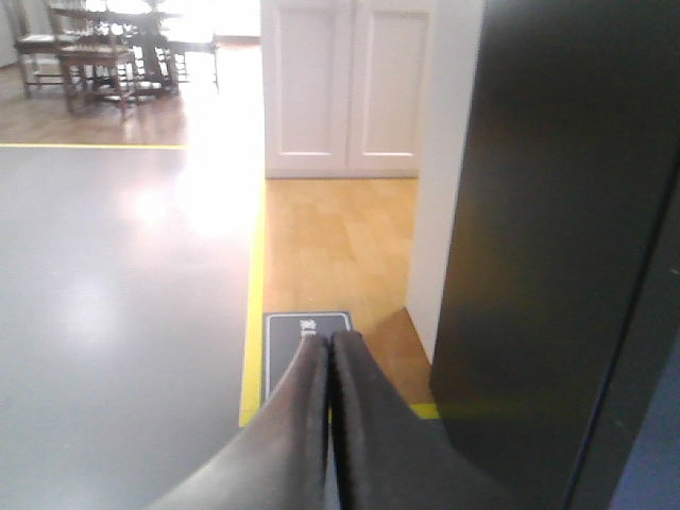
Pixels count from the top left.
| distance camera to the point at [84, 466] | 4.0 feet |
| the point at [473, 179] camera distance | 3.4 feet |
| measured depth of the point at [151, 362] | 5.0 feet |
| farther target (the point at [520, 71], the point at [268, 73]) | the point at [268, 73] |
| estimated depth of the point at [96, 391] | 4.7 feet |
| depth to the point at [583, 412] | 2.3 feet |
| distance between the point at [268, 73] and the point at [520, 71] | 5.6 feet |
